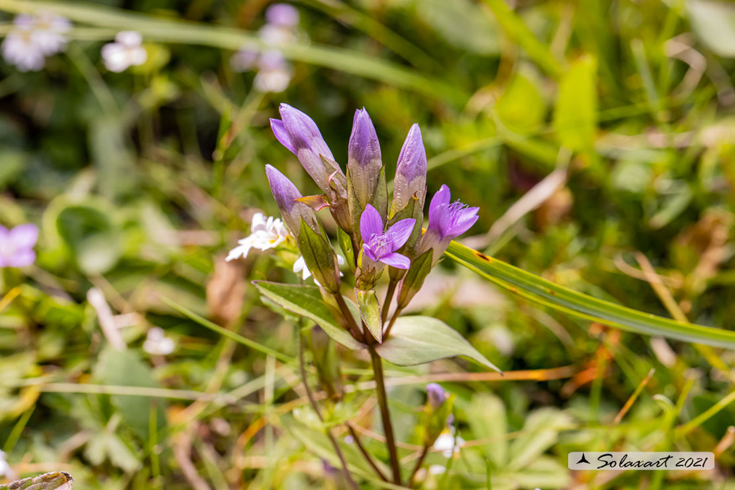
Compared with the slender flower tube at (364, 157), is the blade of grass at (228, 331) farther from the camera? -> yes
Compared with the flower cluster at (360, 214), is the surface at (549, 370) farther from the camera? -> yes
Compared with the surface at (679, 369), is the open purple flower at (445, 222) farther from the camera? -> no
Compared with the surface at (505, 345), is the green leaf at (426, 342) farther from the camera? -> no
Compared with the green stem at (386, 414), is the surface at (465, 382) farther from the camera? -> yes
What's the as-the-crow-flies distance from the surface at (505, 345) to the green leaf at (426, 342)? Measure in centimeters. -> 9.3 centimeters
